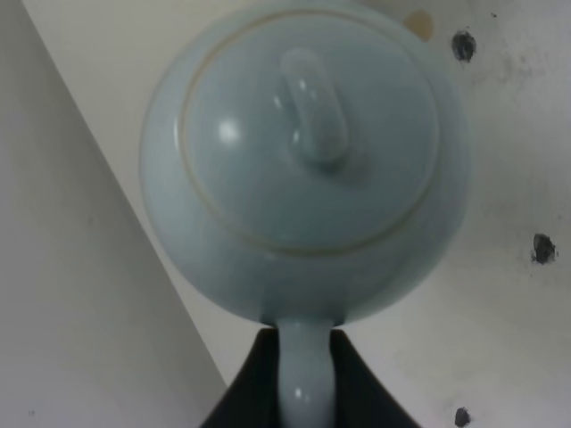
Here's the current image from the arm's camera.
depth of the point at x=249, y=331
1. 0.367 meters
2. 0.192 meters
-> 1.
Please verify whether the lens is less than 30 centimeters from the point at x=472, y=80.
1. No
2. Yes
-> 2.
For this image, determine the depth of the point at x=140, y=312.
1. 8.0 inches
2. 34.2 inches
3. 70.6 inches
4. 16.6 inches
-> 4.
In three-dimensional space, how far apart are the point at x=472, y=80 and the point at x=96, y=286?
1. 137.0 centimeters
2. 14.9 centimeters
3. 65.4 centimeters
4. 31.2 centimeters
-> 4.
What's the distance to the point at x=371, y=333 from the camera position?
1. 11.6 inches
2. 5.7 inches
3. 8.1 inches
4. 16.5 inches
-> 1.
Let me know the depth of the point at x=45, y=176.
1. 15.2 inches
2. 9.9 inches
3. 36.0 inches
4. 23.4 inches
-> 1.
